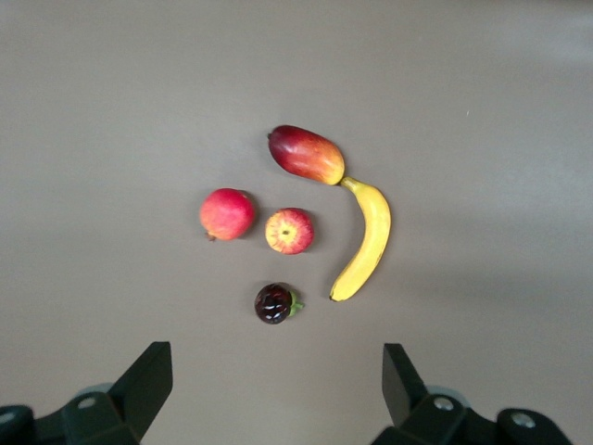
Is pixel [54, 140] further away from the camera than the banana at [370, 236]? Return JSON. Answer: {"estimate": true}
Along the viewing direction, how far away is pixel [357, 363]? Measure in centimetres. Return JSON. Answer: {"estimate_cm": 59.0}
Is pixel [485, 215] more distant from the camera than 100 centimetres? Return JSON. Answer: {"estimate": false}
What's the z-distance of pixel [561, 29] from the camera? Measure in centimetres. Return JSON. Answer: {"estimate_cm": 49.4}
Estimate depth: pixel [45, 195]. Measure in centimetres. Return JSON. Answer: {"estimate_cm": 62.8}
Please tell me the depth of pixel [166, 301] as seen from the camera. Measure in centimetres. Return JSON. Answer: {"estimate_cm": 62.2}
